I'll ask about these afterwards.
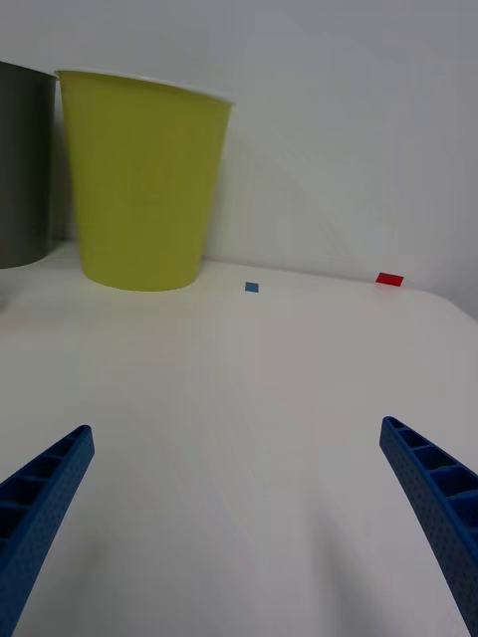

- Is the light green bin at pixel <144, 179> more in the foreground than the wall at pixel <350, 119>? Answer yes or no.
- yes
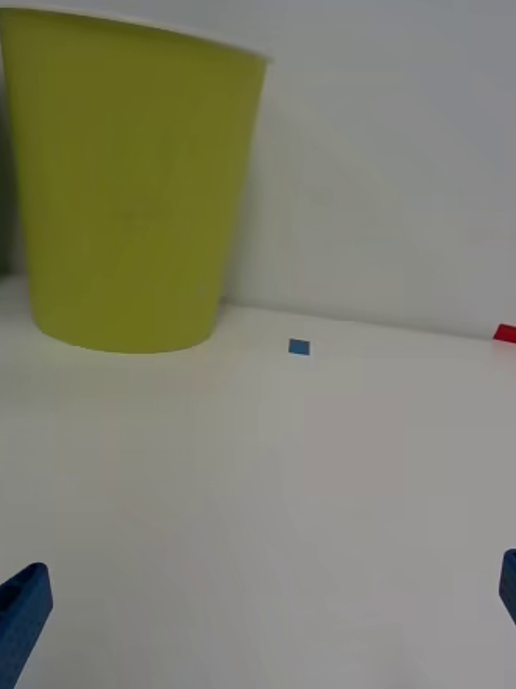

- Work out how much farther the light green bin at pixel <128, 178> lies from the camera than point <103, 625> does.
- about 0.210 metres
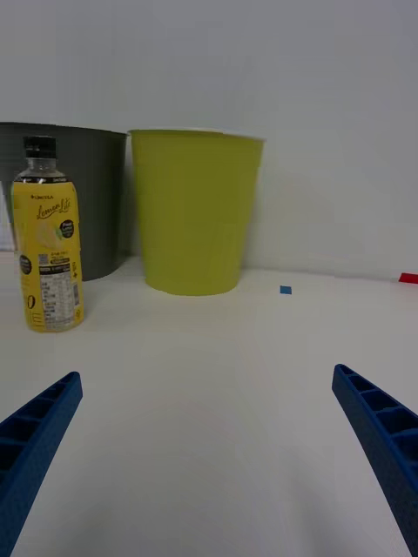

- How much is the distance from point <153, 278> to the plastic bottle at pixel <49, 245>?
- about 0.204 metres
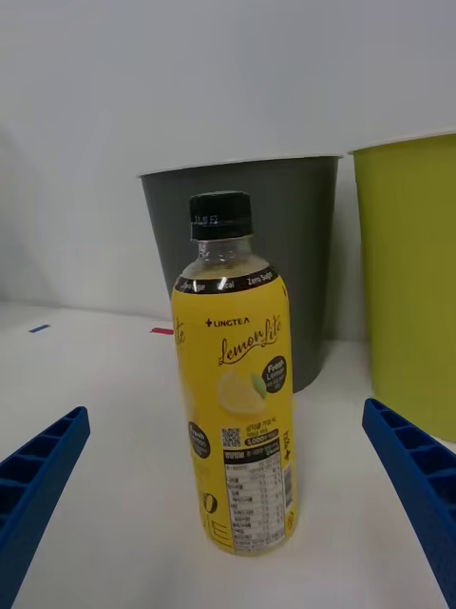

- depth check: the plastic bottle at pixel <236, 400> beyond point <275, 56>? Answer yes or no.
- no
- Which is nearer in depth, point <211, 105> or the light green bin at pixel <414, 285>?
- the light green bin at pixel <414, 285>
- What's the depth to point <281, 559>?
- about 0.217 metres
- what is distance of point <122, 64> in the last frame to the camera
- about 0.505 metres
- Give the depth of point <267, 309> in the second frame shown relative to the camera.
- about 0.663 metres
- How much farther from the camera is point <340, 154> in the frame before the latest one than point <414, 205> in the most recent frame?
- 0.324 metres
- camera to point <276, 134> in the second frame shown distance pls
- about 0.597 metres
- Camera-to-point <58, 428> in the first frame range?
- about 0.258 metres
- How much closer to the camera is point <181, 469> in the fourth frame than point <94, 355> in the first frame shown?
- 0.046 metres
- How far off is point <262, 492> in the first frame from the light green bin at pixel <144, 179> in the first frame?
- about 0.342 metres
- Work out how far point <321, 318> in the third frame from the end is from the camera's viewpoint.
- about 0.659 metres
